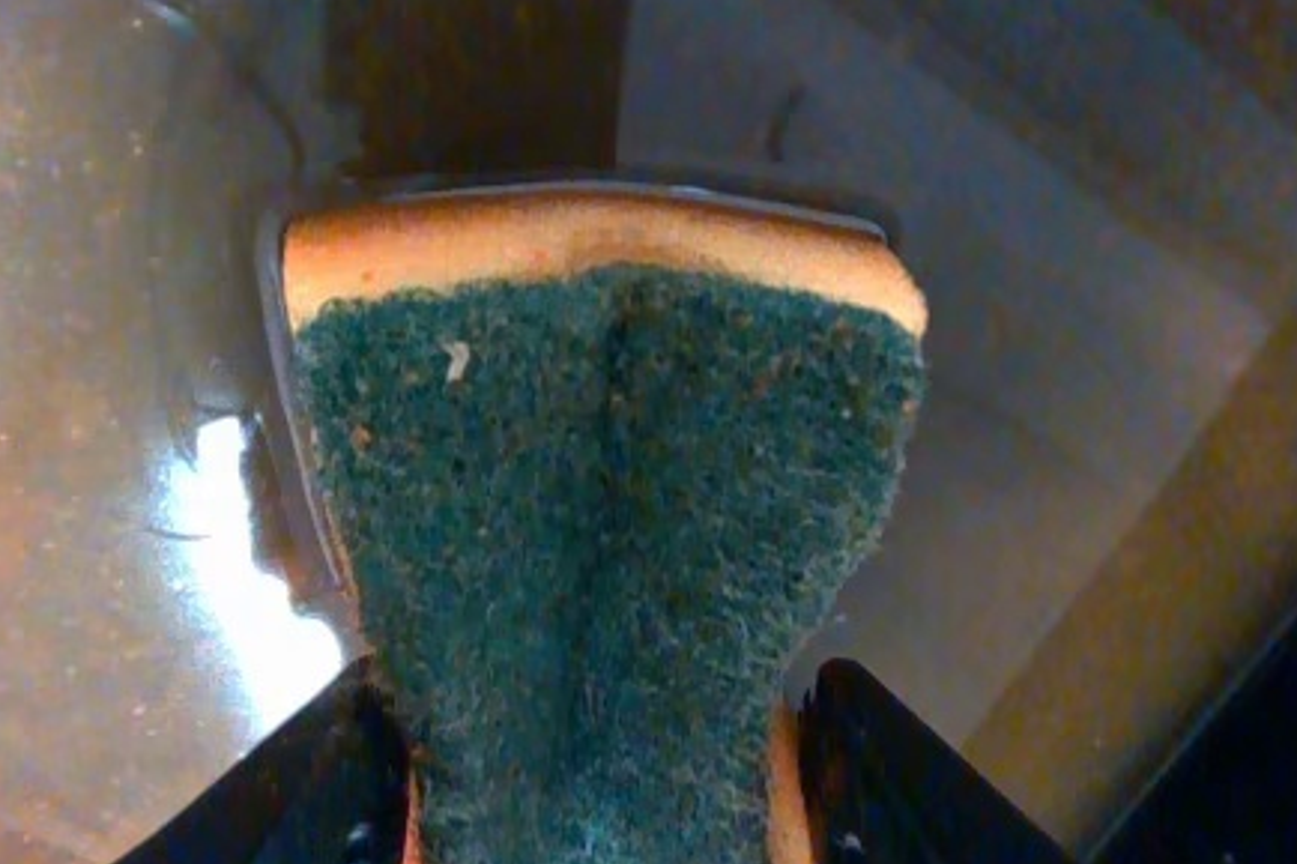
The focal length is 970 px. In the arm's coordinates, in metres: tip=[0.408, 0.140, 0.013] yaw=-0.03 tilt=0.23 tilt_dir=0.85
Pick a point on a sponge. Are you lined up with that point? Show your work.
Sponge: at (614, 426)
Going straight down, the gripper lands at: (595, 709)
Error right in the picture ≈ -0.001 m
Error up in the picture ≈ 0.033 m
Picture right, in the arm's axes = (cos(yaw), sin(yaw)) = (cos(-0.03), sin(-0.03)) = (1.000, -0.030)
Picture up, in the arm's axes = (-sin(yaw), cos(yaw)) = (0.030, 1.000)
Move = error right × picture right + error up × picture up = -0.001 × (1.000, -0.030) + 0.033 × (0.030, 1.000) = (0.000, 0.033) m
Target = tip + move = (0.408, 0.140) + (0.000, 0.033) = (0.408, 0.173) m
Distance to move = √(0.000² + 0.033²) = 0.033 m
Lined up (within 0.02 m)? 0.033 ≥ 0.02, so no
